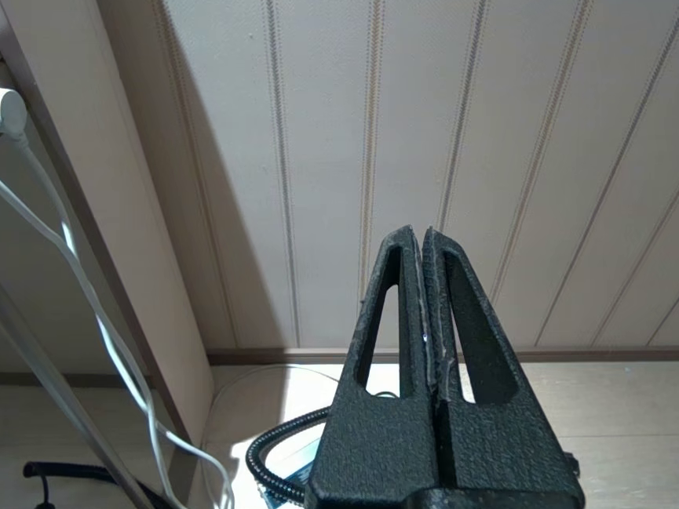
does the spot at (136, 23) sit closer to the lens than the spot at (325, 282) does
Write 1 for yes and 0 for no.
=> 1
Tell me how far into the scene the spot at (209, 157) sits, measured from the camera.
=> The estimated depth of the spot at (209, 157) from the camera is 694mm.
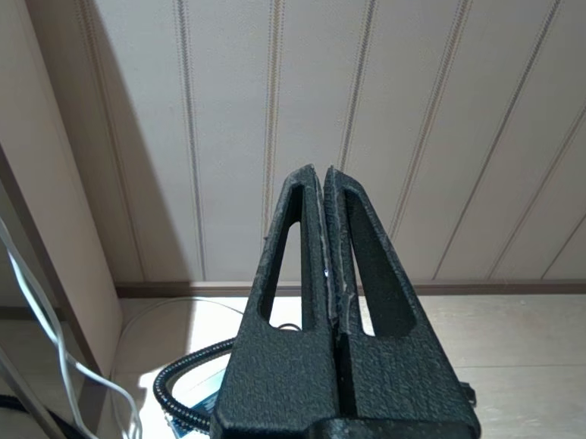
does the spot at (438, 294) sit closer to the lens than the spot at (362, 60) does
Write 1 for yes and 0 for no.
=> 0
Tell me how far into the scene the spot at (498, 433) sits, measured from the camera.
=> The estimated depth of the spot at (498, 433) from the camera is 902mm.
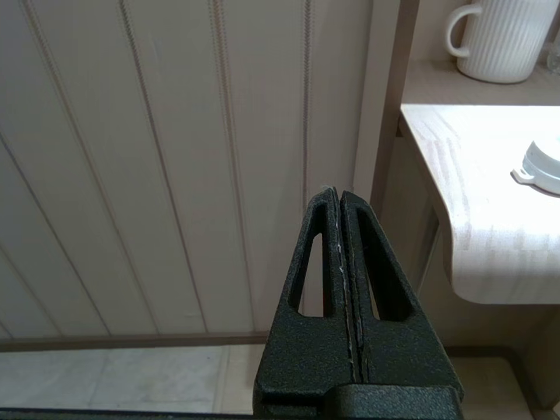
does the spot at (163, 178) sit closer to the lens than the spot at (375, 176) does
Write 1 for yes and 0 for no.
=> 0
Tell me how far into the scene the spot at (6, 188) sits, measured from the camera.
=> The estimated depth of the spot at (6, 188) from the camera is 708mm.
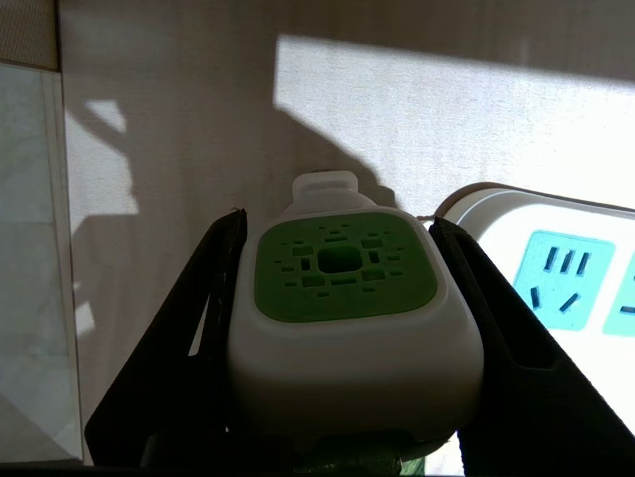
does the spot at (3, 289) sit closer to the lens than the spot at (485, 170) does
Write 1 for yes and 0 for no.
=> 0
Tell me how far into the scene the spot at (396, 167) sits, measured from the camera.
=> The estimated depth of the spot at (396, 167) from the camera is 167mm.
